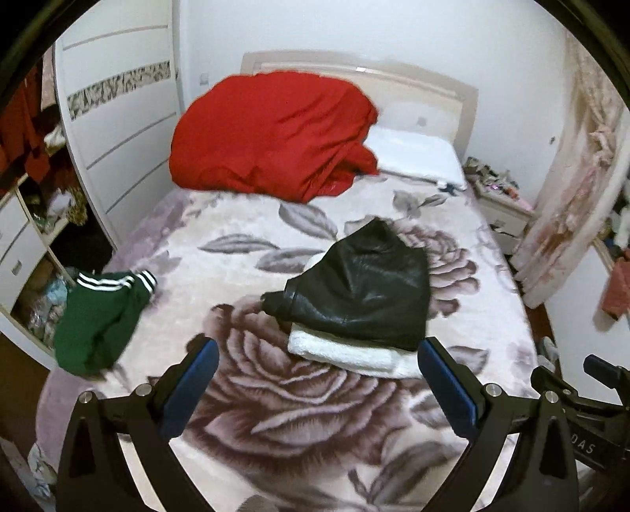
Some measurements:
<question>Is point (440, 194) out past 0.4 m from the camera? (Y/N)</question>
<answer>Y</answer>
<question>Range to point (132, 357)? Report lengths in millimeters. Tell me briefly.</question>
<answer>The depth of point (132, 357) is 375 mm.</answer>
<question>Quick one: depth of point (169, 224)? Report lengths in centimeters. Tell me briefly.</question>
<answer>The z-distance from the camera to point (169, 224) is 65.6 cm.</answer>
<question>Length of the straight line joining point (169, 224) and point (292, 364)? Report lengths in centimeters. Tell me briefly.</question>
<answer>distance from point (169, 224) to point (292, 364) is roughly 57.3 cm</answer>
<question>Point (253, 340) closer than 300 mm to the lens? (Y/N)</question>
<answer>N</answer>
